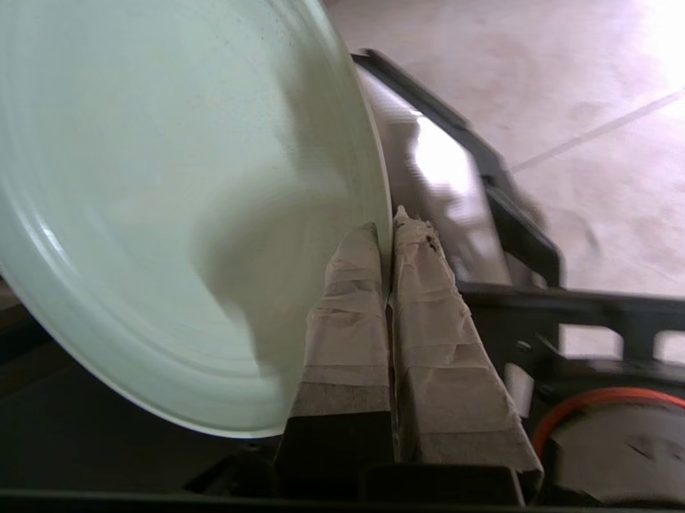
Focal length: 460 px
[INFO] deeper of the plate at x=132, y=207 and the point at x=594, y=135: the point at x=594, y=135
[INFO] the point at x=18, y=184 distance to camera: 0.19 metres
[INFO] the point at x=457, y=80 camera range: 0.61 metres
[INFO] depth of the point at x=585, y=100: 0.56 metres
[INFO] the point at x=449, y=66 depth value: 0.61 metres
